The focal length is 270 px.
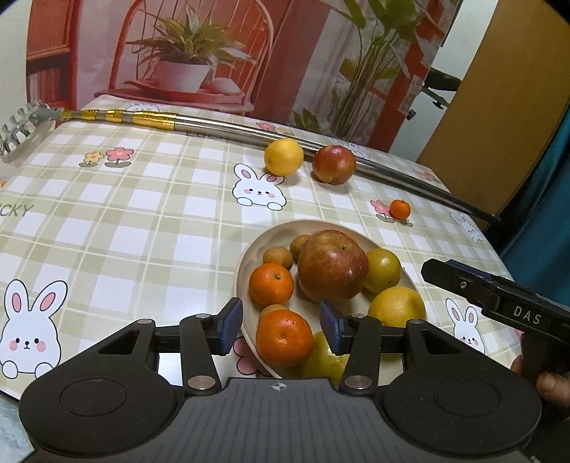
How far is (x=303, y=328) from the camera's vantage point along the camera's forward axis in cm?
16.9

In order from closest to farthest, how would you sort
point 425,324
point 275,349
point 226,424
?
point 226,424
point 425,324
point 275,349

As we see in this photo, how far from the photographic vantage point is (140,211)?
259mm

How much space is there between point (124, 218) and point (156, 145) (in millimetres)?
161

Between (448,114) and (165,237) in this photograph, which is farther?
(448,114)

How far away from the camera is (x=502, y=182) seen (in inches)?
21.76

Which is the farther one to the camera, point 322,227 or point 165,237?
point 322,227

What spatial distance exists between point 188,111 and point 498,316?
56.6cm

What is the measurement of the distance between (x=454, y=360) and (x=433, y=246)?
15.22 inches

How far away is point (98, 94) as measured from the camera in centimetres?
53.2

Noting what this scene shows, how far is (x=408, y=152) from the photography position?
3.685ft

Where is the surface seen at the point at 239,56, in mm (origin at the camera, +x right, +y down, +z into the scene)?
(-106, -483, 569)

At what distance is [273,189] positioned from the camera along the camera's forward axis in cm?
35.7

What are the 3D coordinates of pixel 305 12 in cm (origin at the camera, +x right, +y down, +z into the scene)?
(6.6, -58.8, 49.5)

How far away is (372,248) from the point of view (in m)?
0.30

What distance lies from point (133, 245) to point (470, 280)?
285mm

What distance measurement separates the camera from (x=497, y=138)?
1.694 ft

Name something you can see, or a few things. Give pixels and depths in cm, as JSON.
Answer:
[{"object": "yellow citrus", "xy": [396, 306], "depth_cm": 20.3}, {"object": "tiny mandarin", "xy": [400, 209], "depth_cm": 39.4}, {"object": "cream plate", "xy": [246, 264], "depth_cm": 22.8}, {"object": "large red apple", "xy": [332, 271], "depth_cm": 21.0}, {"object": "table", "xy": [143, 228], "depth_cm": 24.6}, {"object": "pale yellow fruit", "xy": [322, 360], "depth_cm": 16.1}]
